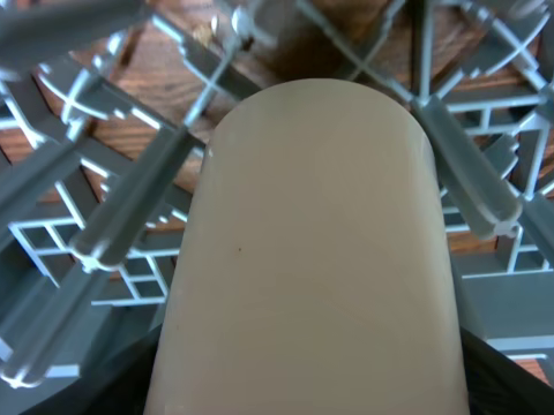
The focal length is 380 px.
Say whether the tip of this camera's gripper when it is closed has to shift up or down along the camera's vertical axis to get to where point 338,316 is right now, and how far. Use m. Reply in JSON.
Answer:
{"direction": "up", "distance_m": 0.017}

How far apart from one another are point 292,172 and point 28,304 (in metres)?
0.197

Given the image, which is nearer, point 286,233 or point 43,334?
point 286,233

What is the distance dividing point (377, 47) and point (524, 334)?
0.146 meters

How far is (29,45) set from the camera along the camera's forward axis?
80 mm

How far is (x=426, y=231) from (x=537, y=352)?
0.136 meters

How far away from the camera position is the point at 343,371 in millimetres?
56

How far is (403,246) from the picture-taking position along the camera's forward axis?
0.070m

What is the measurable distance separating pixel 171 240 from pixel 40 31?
13.5 cm

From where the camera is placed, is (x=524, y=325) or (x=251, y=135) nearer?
(x=251, y=135)

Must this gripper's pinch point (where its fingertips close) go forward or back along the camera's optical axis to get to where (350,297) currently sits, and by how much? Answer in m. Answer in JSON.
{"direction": "back", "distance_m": 0.032}

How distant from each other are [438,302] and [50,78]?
0.145 m

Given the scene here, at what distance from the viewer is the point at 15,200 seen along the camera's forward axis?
0.453 feet

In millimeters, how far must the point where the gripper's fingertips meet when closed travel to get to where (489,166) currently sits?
68

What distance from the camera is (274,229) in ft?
0.230

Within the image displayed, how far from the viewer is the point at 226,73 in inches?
5.47

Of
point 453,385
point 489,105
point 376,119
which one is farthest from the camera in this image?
point 489,105

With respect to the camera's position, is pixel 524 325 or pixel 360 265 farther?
pixel 524 325

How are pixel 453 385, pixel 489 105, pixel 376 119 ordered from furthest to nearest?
pixel 489 105
pixel 376 119
pixel 453 385

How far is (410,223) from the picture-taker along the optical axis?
0.074 m

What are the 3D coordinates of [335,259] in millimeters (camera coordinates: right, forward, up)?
(10, 65, -9)

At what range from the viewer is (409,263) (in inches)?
2.70

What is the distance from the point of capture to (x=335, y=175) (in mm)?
75

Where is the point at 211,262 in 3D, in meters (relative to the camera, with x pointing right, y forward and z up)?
(-0.012, 0.073, -0.010)

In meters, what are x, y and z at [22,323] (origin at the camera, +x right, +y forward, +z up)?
(-0.130, 0.202, -0.059)

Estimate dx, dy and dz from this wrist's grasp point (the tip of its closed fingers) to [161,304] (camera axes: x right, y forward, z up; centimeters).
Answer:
(-7.5, 13.1, -2.3)
